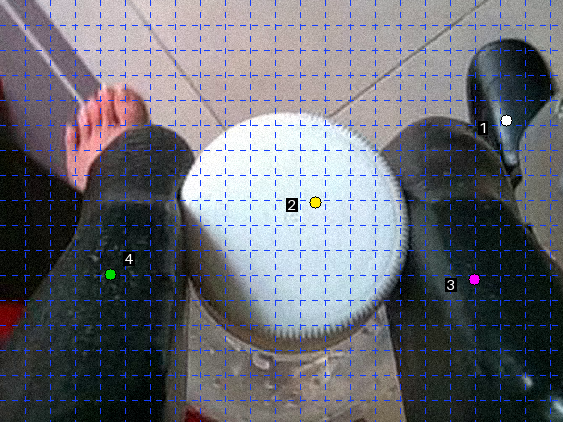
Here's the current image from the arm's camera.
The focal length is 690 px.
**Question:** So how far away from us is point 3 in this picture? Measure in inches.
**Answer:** It's about 2.7in away.

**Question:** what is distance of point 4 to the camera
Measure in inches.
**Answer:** Point 4 sits about 2.5in away.

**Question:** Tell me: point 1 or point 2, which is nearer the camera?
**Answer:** point 2

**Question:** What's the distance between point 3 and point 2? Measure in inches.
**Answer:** That's roughly 0.8in.

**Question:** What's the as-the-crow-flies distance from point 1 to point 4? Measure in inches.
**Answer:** About 22.3in, straight-line.

